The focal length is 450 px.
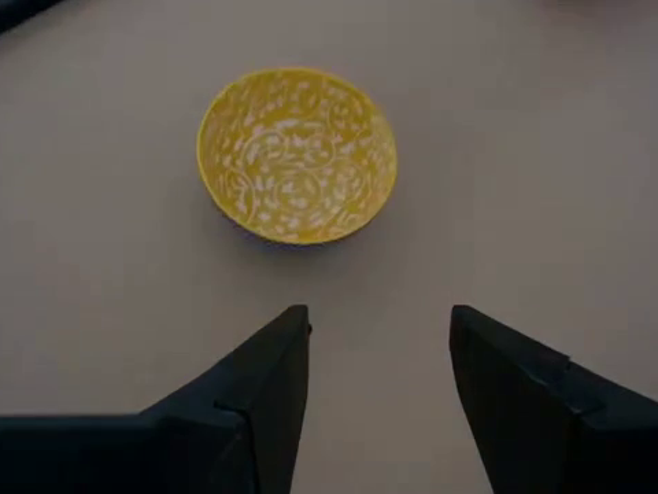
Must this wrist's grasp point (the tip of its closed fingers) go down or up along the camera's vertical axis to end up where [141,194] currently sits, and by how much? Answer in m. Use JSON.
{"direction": "up", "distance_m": 0.056}

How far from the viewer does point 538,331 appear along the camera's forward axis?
0.328m

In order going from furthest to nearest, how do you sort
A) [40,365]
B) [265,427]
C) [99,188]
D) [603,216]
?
[603,216] > [99,188] > [40,365] > [265,427]

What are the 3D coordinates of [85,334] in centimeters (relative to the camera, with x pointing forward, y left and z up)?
(26.8, 14.5, -5.2)

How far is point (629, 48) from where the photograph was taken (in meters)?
0.468

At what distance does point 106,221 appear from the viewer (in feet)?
0.963

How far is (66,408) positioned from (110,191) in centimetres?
13.7

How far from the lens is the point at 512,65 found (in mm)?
421

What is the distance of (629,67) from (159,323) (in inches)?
20.43

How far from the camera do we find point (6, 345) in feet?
0.847

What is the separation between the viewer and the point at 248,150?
1.017 ft

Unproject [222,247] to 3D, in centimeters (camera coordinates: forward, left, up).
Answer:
(30.3, 7.2, -0.1)

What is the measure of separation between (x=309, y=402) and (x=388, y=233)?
0.132 m

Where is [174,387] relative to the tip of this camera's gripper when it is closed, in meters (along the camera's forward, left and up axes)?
(0.159, 0.107, -0.064)

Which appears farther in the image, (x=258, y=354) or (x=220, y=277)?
(x=220, y=277)

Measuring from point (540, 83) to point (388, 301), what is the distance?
277mm

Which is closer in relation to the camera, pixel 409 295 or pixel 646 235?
pixel 409 295

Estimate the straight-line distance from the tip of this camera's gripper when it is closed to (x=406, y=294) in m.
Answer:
0.213

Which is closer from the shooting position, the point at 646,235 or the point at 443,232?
the point at 443,232

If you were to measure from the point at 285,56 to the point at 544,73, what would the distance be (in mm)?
255

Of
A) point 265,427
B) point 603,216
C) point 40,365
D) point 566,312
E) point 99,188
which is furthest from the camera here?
point 603,216

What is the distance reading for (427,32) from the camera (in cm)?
41.2

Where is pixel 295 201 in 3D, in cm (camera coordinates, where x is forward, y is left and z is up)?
(30.8, 2.3, 3.1)

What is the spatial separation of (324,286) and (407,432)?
11.1 centimetres

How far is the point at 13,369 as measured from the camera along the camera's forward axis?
0.835 ft

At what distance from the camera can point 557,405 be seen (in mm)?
62

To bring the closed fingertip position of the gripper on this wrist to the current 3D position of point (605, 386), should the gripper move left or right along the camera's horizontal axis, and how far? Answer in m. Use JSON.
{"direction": "right", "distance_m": 0.028}
